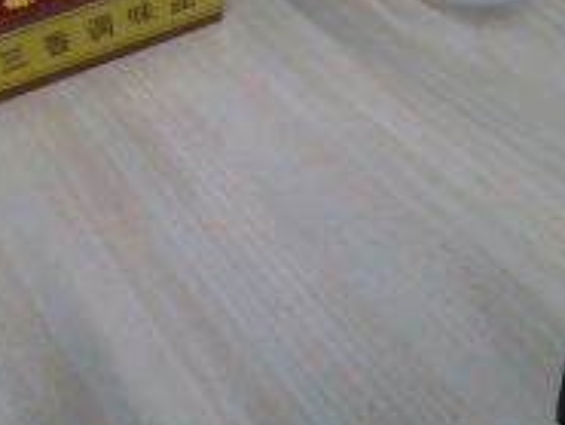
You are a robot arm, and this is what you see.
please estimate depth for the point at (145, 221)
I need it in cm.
15 cm from the camera.
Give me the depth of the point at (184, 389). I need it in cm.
The camera is 13 cm from the point at (184, 389).
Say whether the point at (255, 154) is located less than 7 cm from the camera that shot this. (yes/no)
No
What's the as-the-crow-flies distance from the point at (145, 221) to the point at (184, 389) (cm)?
4 cm or so.
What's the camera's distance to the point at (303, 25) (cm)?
Estimated at 19 cm.
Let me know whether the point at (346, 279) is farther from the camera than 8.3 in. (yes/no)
No
